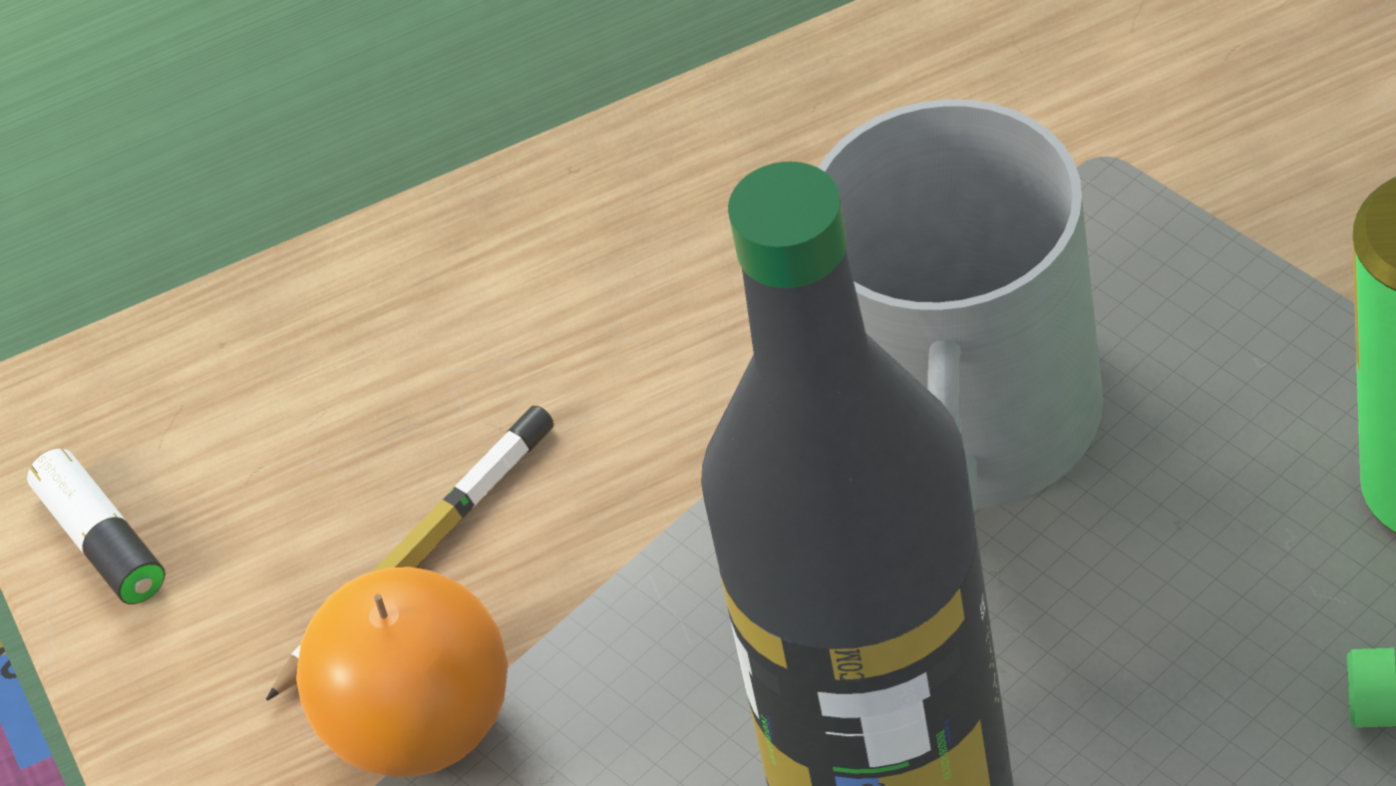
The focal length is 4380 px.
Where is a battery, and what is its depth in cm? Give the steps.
Position in the image: (96, 527)
Edge pixels: (74, 543), (115, 510)
Span in pixels = sqrt((115 - 74)^2 + (543 - 510)^2) = 53 px
Actual span: about 1.8 cm
Distance = focal length * actual span / span in pixels = 4380 * 1.8 / 53 = 148.8 cm
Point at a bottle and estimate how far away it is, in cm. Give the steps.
Position in the image: (845, 525)
Edge pixels: (704, 503), (965, 463)
Span in pixels = sqrt((965 - 704)^2 + (503 - 463)^2) = 264 px
Actual span: about 7.5 cm
Distance = focal length * actual span / span in pixels = 4380 * 7.5 / 264 = 124.4 cm
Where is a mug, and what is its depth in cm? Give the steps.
Position in the image: (969, 236)
Edge pixels: (929, 102), (1039, 490)
Span in pixels = sqrt((1039 - 929)^2 + (490 - 102)^2) = 403 px
Actual span: about 13.6 cm
Distance = focal length * actual span / span in pixels = 4380 * 13.6 / 403 = 147.8 cm
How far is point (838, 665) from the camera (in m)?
1.26
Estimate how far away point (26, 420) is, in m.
1.55
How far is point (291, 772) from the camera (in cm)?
143.9
